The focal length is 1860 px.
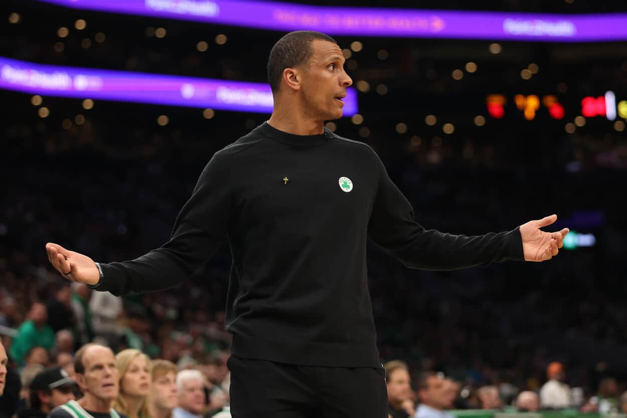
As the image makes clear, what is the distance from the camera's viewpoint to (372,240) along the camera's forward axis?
19.7 feet

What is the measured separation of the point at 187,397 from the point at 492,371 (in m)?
23.0

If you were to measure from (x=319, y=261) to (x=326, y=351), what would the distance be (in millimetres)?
275

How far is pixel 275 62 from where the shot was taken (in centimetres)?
559

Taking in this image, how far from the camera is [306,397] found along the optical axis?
493cm

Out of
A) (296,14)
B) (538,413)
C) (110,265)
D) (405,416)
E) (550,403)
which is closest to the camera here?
(110,265)

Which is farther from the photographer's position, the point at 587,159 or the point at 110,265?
the point at 587,159

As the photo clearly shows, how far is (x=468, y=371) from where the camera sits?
35219 mm

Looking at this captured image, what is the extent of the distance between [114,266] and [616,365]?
38.7 m

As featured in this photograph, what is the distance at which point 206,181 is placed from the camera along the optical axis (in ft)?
17.8

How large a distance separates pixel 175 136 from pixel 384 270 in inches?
457

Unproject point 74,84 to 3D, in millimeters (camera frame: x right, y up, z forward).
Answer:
(-5973, 3121, 46437)

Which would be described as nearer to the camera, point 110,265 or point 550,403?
point 110,265

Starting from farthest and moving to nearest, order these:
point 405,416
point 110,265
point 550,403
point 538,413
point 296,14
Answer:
point 296,14 > point 550,403 > point 538,413 > point 405,416 > point 110,265

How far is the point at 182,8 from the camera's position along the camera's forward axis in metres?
49.8

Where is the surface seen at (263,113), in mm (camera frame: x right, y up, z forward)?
(-1422, 2729, 52937)

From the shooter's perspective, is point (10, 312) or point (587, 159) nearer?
point (10, 312)

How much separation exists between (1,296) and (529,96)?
3586cm

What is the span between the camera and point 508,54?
63531 mm

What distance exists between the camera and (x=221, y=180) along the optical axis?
5.38m

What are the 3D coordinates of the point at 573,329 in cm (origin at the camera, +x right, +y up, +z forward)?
(654, -304, 4675)

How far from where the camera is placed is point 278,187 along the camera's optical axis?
5.26 m

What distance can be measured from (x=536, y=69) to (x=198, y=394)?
165ft
